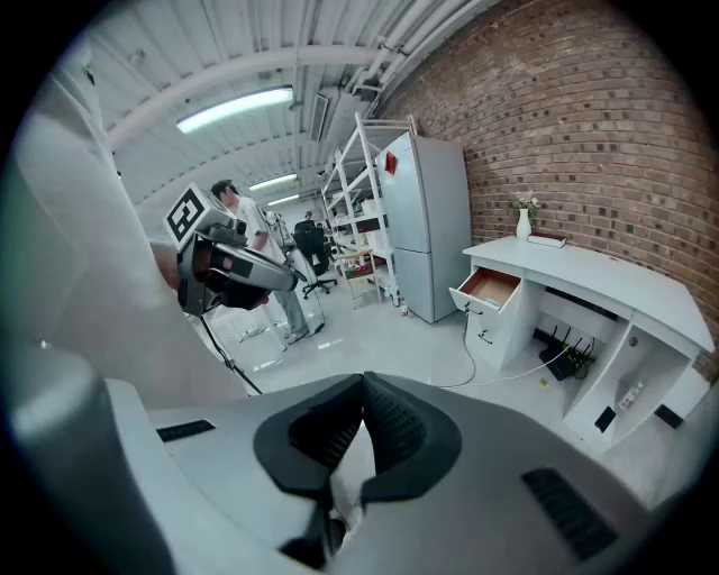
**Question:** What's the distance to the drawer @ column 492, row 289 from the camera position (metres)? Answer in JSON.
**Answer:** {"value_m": 0.95}

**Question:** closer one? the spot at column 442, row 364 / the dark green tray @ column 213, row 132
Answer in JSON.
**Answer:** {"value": null}

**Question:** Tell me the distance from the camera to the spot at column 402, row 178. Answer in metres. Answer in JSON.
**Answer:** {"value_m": 1.25}

